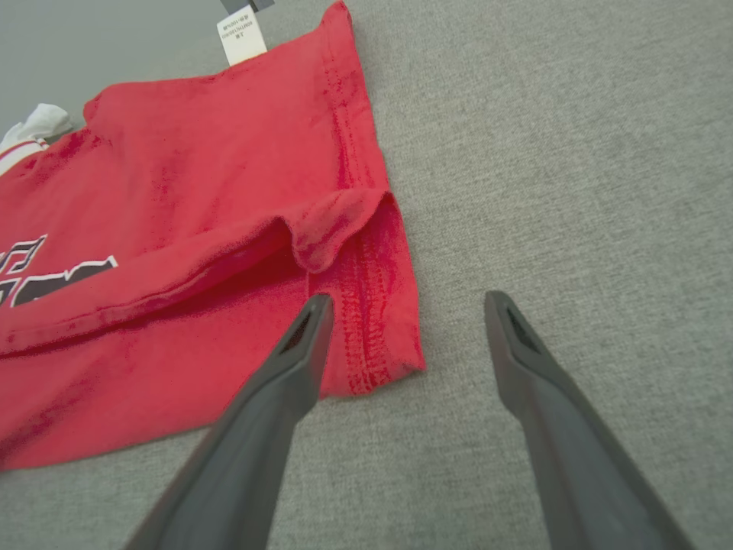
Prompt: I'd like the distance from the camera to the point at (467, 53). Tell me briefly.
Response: Around 18.3 cm.

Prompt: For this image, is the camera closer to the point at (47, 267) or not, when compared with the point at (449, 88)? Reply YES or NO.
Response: NO

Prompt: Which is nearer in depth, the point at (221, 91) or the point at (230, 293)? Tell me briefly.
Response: The point at (230, 293) is closer to the camera.

